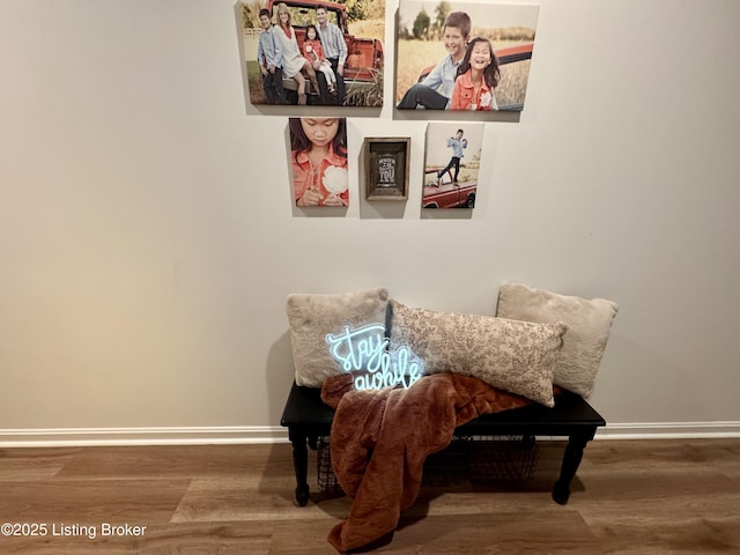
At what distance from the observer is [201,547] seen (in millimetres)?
1183

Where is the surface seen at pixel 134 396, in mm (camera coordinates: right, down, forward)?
(-1173, 591, 1605)

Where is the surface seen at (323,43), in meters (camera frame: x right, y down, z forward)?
(-0.17, -0.85, 1.17)

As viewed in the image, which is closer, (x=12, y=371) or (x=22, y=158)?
(x=22, y=158)

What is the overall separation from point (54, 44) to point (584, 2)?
1.93 m

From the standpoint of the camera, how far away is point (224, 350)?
1553mm

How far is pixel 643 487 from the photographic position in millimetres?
1447

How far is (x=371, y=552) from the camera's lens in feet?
3.84

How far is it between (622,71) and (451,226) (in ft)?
2.82

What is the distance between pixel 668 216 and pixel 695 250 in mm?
222

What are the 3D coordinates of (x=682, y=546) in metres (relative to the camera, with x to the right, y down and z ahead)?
(1.17, 1.01, 1.21)

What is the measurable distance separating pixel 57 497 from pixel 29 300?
2.83 feet

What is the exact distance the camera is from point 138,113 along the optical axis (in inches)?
48.7

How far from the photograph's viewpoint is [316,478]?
58.2 inches

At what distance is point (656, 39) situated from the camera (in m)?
1.21

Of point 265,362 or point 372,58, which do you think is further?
point 265,362

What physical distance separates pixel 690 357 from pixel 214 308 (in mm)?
2348

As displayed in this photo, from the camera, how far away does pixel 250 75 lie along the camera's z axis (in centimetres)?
120

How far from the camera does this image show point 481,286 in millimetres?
1495

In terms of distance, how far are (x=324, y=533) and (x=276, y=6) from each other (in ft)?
6.38

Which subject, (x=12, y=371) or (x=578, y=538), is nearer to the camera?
(x=578, y=538)
